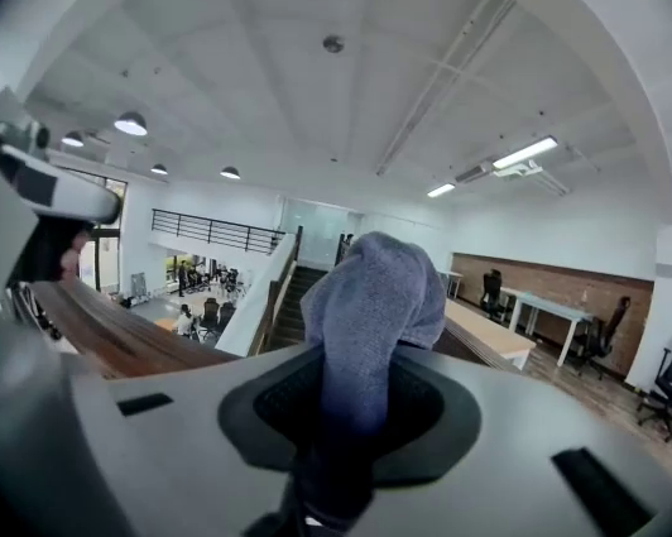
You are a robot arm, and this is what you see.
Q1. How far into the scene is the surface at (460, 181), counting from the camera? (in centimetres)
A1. Approximately 319.7 centimetres

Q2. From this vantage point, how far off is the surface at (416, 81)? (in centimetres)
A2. Approximately 182.2 centimetres

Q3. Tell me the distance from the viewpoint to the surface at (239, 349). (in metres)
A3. Approximately 2.945 metres

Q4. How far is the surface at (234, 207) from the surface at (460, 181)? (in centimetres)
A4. Approximately 680.2 centimetres

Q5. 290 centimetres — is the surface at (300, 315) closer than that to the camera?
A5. No

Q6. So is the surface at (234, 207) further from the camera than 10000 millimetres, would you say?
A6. No

